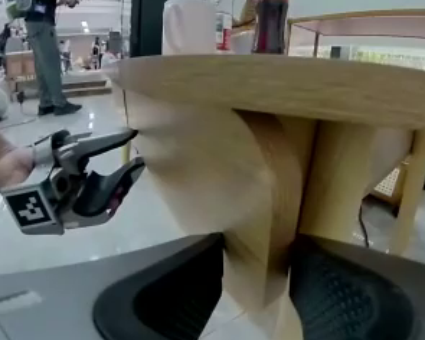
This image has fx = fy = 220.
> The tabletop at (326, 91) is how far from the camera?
2in
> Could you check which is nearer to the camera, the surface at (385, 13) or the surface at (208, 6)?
the surface at (208, 6)
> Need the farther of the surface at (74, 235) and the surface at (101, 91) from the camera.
the surface at (101, 91)
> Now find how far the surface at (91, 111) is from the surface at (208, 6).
90in
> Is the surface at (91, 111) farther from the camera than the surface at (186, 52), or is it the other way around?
the surface at (91, 111)
